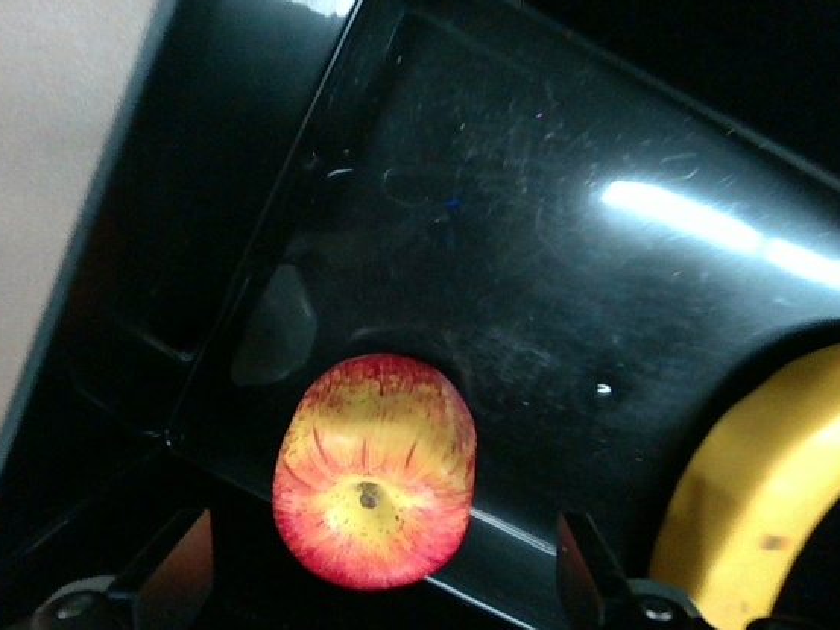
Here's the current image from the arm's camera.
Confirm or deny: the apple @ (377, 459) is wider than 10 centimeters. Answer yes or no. No
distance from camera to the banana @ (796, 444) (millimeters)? Looks like 194 millimeters.
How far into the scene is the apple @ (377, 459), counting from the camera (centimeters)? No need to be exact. The depth is 17 centimeters.
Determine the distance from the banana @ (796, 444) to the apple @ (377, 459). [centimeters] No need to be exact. Approximately 14 centimeters.
